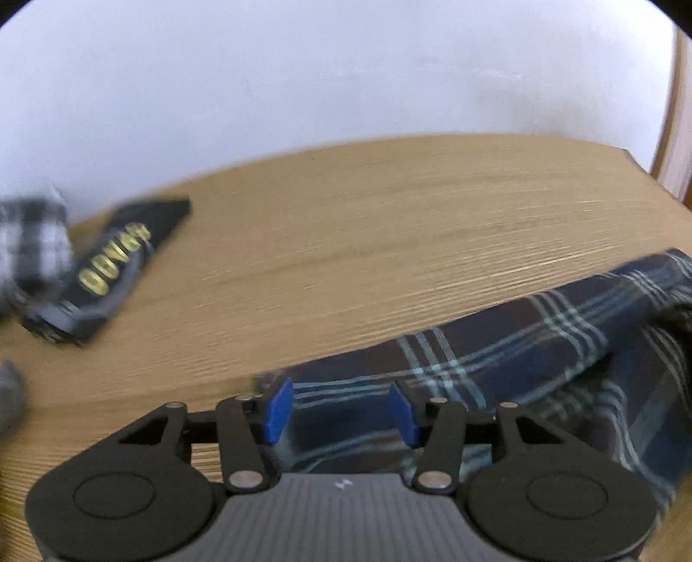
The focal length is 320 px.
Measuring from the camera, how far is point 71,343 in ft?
0.878

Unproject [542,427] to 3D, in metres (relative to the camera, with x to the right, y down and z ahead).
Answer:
(0.056, 0.035, 0.075)

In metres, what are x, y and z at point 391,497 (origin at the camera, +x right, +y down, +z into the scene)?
(0.009, 0.037, 0.054)

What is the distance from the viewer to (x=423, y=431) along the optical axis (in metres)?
0.094

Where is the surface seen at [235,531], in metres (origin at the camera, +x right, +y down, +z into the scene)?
(-0.019, 0.039, 0.043)

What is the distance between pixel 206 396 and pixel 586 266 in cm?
38.4

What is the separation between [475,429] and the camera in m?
0.090

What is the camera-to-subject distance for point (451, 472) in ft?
0.199

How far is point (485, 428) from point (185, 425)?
0.298 ft

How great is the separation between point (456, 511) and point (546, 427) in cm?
4.5

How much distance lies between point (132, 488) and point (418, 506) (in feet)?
0.187

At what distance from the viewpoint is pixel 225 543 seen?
1.56 inches

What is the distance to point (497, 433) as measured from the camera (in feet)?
0.272

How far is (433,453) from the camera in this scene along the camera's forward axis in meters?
0.069

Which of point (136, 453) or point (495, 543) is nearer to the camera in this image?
point (495, 543)

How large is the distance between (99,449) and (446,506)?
8.0 centimetres

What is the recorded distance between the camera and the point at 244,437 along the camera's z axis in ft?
0.248

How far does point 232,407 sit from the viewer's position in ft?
0.309
